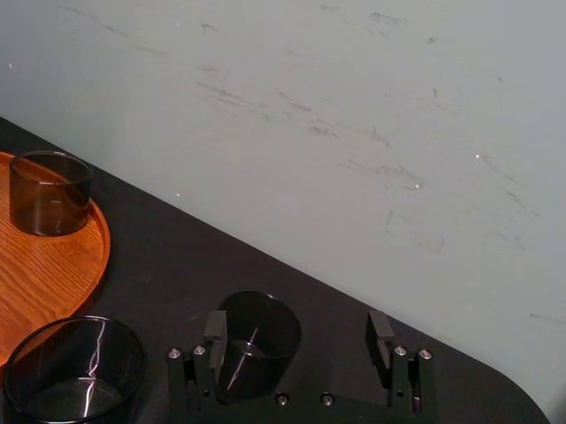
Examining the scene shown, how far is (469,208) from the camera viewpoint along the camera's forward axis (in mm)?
369

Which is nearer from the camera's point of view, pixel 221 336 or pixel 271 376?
pixel 221 336

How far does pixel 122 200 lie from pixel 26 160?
12.4 cm

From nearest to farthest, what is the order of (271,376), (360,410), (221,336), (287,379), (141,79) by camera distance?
(360,410)
(221,336)
(271,376)
(287,379)
(141,79)

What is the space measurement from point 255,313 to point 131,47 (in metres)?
0.359

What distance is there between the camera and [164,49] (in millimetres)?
412

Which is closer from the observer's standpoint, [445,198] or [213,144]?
[445,198]

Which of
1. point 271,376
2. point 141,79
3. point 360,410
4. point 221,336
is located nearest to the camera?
point 360,410

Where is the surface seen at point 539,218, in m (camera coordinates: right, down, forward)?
(0.259, 0.001, 0.352)

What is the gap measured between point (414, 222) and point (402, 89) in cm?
14.4

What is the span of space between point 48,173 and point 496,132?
1.457 feet

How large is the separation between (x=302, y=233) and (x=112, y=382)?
26.4 centimetres

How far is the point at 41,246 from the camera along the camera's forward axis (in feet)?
1.053

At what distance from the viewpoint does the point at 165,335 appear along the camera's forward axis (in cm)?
28.7

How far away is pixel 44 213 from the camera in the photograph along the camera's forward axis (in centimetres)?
32.3

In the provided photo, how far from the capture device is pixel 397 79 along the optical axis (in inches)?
13.77

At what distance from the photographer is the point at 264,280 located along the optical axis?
401 millimetres

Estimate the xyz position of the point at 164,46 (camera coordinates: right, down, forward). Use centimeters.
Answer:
(-14.3, -20.4, 41.1)

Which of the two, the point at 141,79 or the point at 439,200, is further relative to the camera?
the point at 141,79

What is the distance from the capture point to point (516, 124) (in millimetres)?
331

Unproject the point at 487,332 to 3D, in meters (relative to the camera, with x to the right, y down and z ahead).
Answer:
(0.240, 0.137, 0.409)

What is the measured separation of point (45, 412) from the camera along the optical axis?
0.209 meters

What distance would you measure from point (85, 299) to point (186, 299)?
88 millimetres
